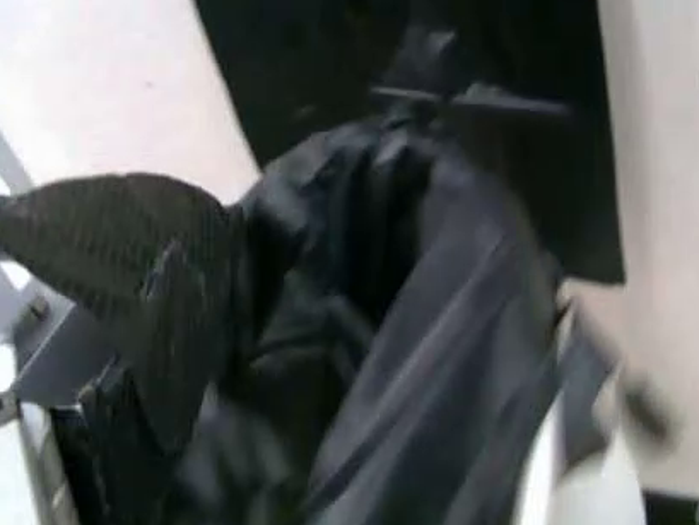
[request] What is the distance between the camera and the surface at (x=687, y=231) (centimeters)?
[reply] 40.6 centimeters.
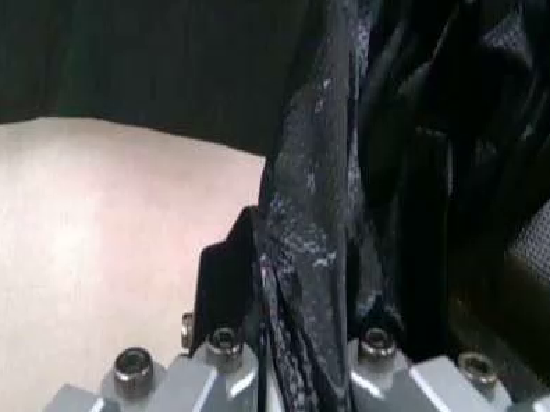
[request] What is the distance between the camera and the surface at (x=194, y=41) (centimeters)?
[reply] 29.6 centimeters.
